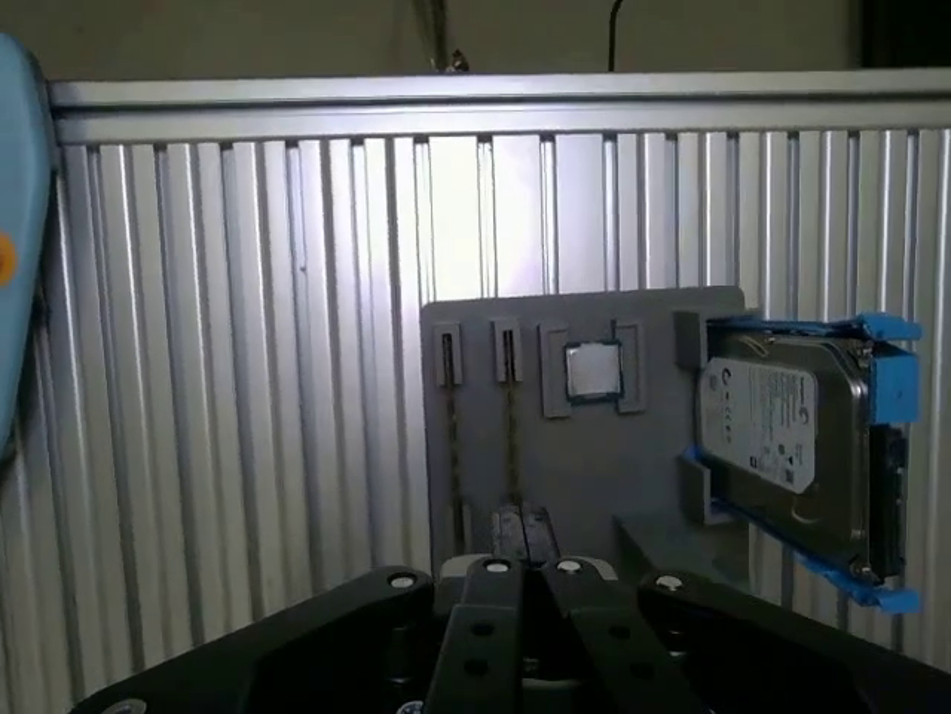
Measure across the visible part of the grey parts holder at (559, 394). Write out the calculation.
Physical span ~ 17.1 cm
Edge pixels: (426, 417), (693, 431)
Span in pixels = sqrt((693 - 426)**2 + (431 - 417)**2) = 267 px
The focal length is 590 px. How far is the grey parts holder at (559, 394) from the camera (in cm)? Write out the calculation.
Depth = focal length * physical span / span in pixels = 590 * 17.1 / 267 = 37.8 cm
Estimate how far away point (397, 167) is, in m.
0.362
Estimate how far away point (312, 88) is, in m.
0.352
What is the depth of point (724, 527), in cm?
38.5
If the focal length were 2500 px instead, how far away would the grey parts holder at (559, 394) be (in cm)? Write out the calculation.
Depth = focal length * physical span / span in pixels = 2500 * 17.1 / 267 = 160.1 cm
